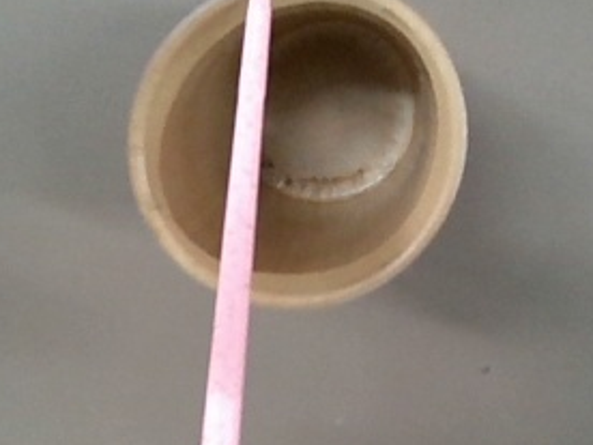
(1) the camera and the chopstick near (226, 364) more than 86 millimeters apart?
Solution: yes
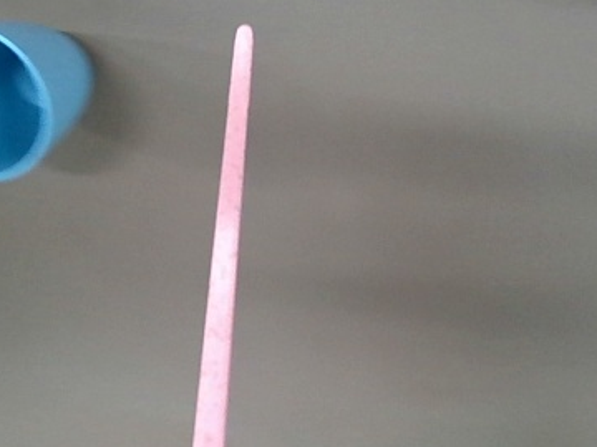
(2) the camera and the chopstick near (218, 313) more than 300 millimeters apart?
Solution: no
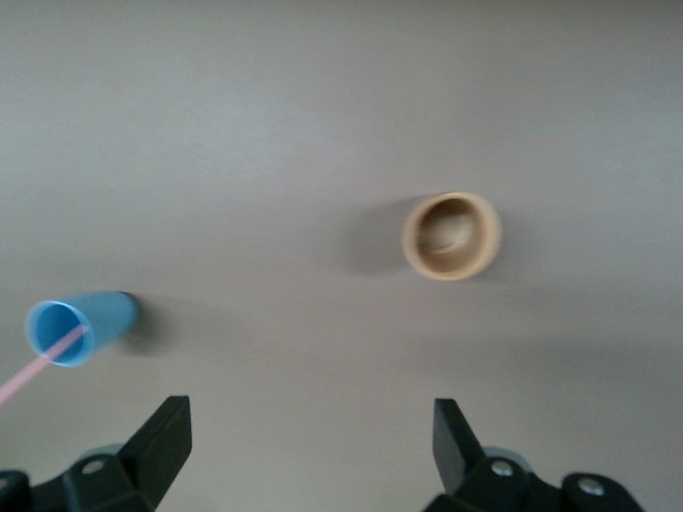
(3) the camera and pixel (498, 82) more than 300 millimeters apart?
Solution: yes
